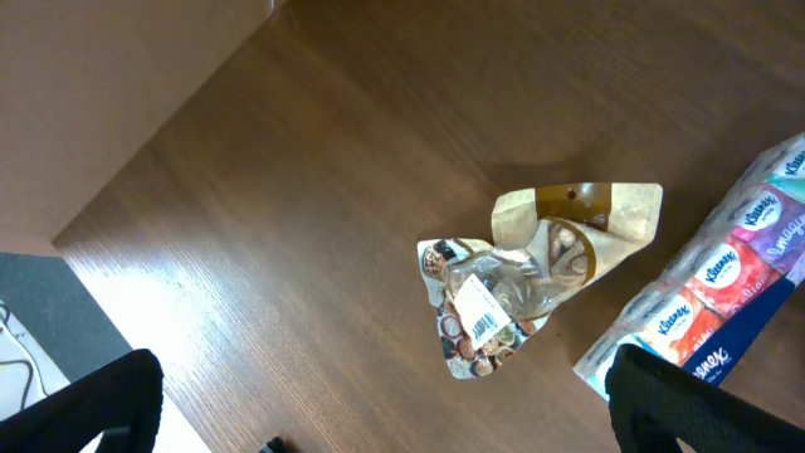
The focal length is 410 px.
The red packet located at (733, 276) is bigger than the snack bag located at (571, 227) in real life: true or false?
A) false B) true
Answer: A
Would a computed width ratio of the red packet located at (733, 276) over the snack bag located at (571, 227) above one be a mistake?
A) no B) yes
Answer: B
